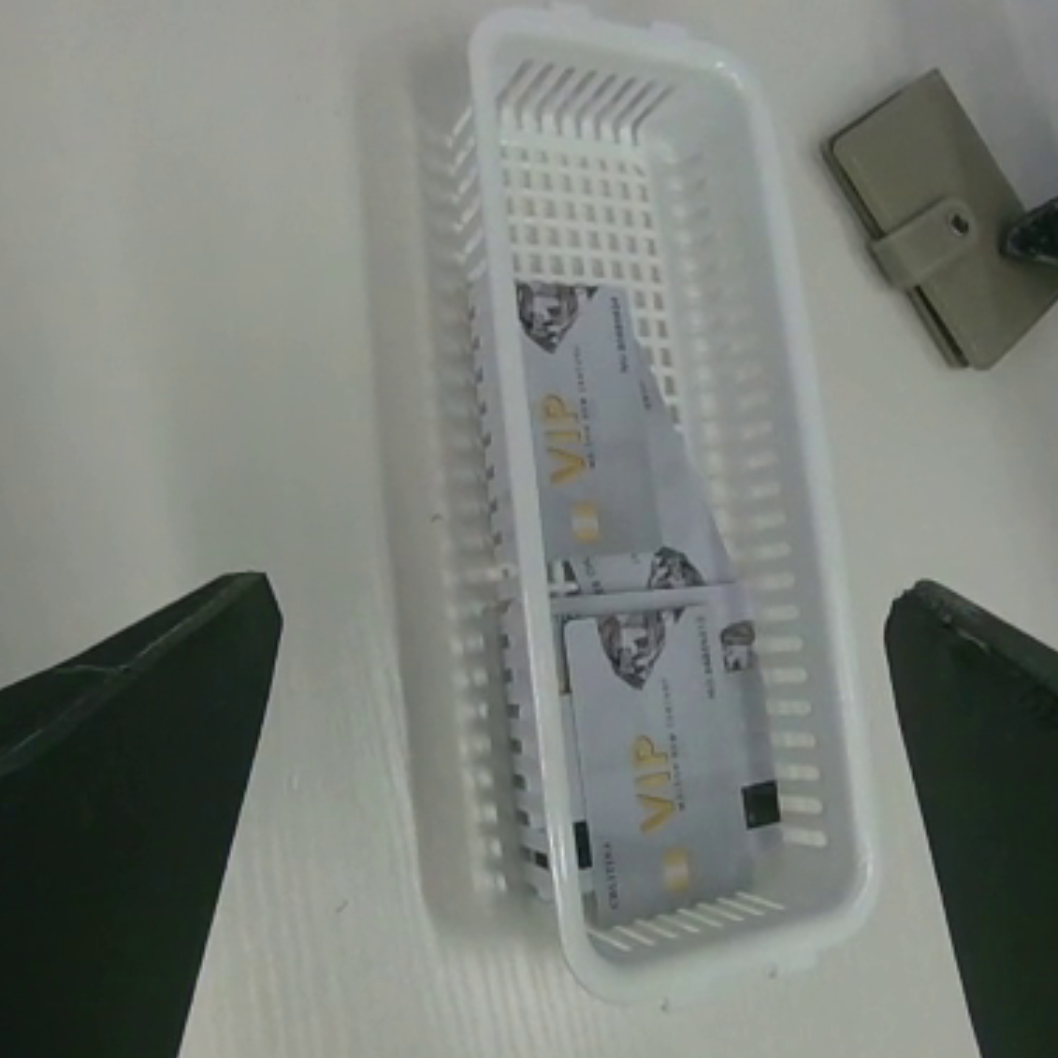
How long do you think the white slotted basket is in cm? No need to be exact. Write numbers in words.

twenty-eight centimetres

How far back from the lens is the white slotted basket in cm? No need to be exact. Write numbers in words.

thirty-seven centimetres

